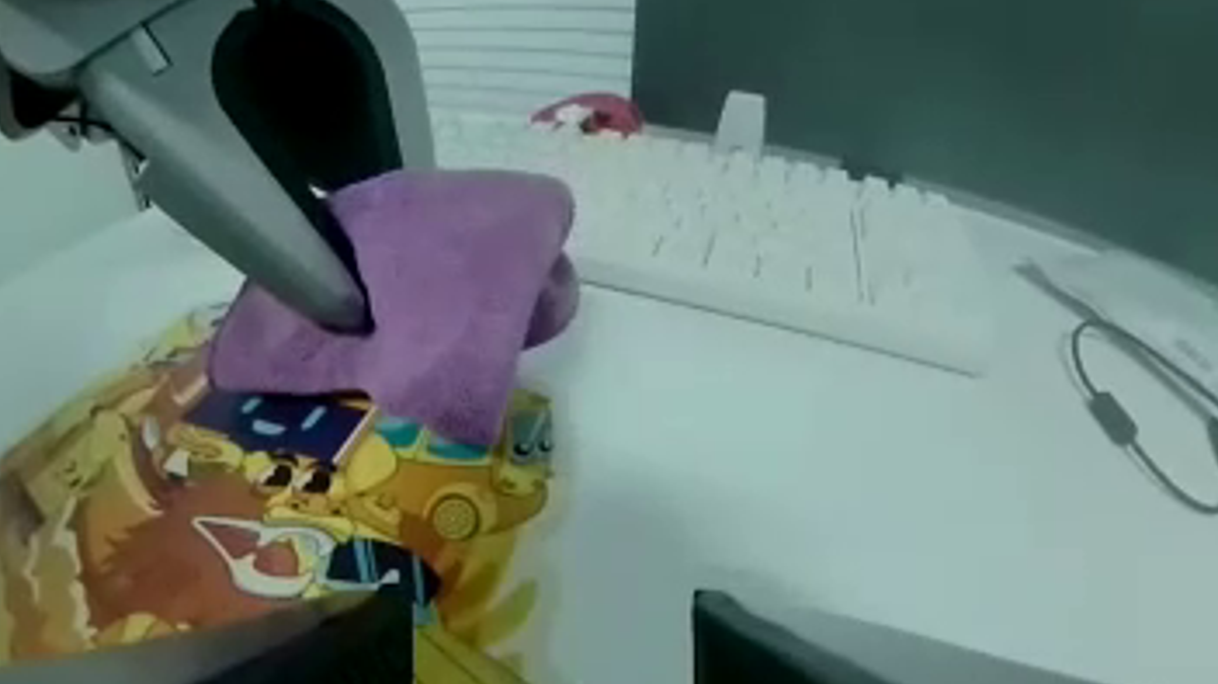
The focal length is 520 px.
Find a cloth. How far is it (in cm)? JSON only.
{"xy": [425, 279], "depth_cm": 12.4}
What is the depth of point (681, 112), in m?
0.443
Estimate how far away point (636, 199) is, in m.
0.272
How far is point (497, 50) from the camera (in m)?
0.519
